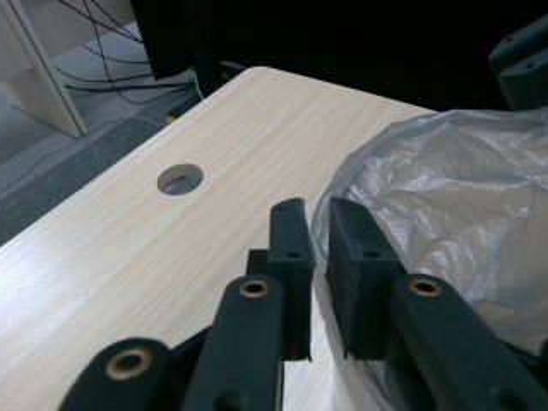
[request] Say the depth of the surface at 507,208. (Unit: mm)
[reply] approx. 123 millimeters
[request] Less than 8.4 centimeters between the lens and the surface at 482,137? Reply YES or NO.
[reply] NO
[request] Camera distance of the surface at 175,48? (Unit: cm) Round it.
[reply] approx. 151 centimeters
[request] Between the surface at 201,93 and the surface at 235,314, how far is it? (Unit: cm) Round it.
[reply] approx. 167 centimeters
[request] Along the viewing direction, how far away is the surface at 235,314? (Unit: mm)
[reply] approx. 63 millimeters
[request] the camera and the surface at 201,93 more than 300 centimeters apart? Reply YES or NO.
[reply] NO
